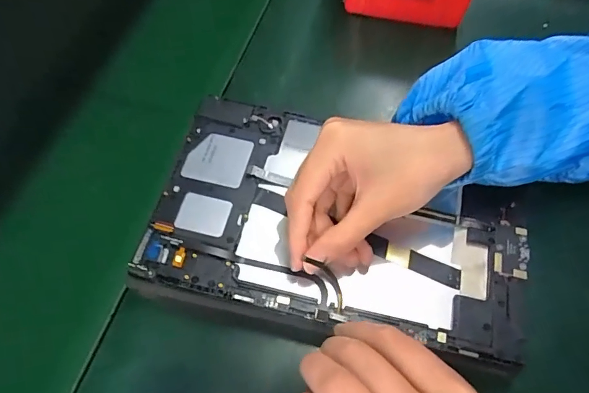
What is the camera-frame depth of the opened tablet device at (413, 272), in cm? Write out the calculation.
Edges: (162, 192), (524, 293)
Actual span across the view ≈ 25.5 cm
Apparent span = √((524 − 162)² + (293 − 192)²) = 376 px
Focal length ≈ 410 px
Distance from the camera = focal length × actual span ÷ apparent span = 410 × 25.5 ÷ 376 = 27.8 cm
